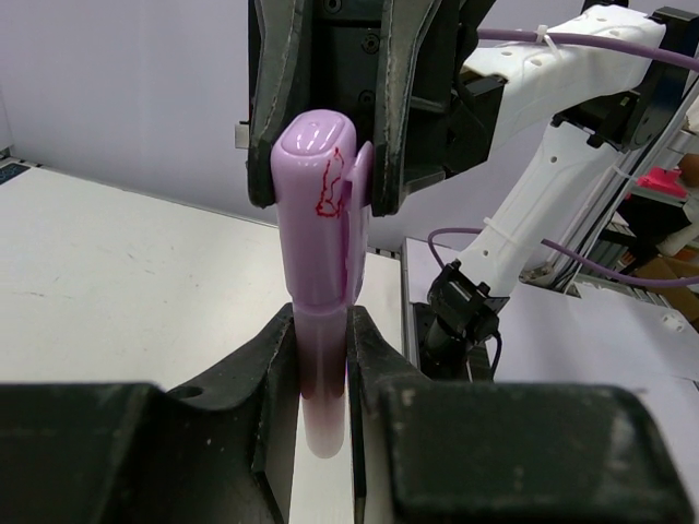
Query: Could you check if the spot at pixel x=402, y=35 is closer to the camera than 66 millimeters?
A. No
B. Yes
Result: A
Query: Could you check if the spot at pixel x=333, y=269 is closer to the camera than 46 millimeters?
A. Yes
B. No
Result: B
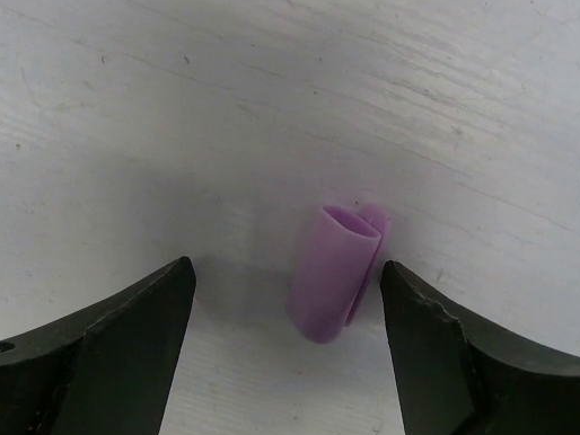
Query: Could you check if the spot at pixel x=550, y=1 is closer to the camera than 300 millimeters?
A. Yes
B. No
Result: A
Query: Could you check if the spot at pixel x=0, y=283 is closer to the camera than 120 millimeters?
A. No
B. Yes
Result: A
